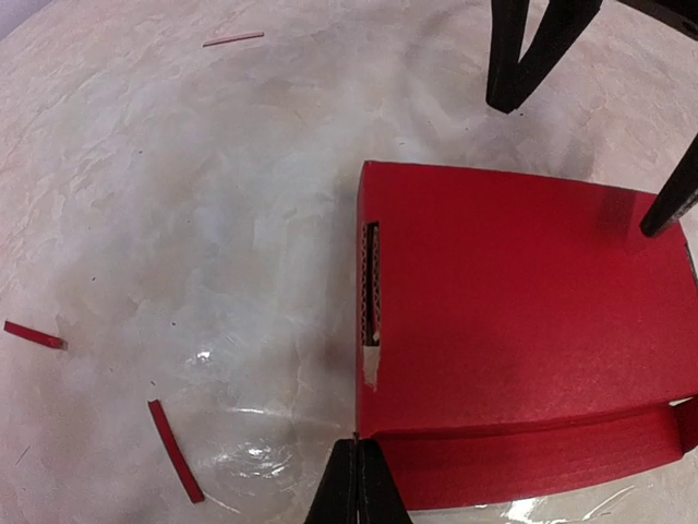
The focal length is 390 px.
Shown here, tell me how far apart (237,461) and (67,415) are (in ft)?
0.22

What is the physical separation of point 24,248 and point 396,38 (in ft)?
0.70

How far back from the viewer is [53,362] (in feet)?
0.37

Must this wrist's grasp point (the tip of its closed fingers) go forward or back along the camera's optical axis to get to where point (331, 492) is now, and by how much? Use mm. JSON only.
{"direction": "back", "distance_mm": 26}

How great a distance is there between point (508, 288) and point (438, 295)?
0.02 metres

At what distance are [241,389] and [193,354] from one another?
0.02 m

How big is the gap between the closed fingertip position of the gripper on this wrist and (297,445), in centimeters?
2.2

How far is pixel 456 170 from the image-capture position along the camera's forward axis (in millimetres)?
118

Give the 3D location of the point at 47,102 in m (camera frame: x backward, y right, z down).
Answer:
(-0.171, -0.186, -0.099)

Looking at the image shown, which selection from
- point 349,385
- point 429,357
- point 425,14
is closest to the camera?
point 429,357

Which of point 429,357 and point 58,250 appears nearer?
point 429,357

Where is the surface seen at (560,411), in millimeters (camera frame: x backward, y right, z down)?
(-86, 55, 39)

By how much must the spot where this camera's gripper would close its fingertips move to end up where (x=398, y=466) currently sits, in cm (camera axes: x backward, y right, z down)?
(-0.5, 1.3, 0.7)

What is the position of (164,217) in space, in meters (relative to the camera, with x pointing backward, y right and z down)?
(-0.137, -0.072, -0.017)

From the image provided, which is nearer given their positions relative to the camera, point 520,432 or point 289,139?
point 520,432

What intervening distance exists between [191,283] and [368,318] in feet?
0.22

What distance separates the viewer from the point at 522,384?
0.292 ft

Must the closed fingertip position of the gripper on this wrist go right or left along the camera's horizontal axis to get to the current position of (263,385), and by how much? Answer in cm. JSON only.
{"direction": "left", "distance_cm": 2.8}

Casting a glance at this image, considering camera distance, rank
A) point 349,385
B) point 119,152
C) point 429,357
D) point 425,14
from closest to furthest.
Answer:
point 429,357 < point 349,385 < point 119,152 < point 425,14

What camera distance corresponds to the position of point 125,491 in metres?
0.10

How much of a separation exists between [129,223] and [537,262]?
14.8cm

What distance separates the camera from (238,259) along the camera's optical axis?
0.13 metres

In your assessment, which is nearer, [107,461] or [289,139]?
[107,461]

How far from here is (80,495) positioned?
94 millimetres

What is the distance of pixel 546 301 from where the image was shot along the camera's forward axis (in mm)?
99

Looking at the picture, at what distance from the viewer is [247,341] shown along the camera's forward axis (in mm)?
119

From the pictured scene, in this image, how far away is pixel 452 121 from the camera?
0.16m
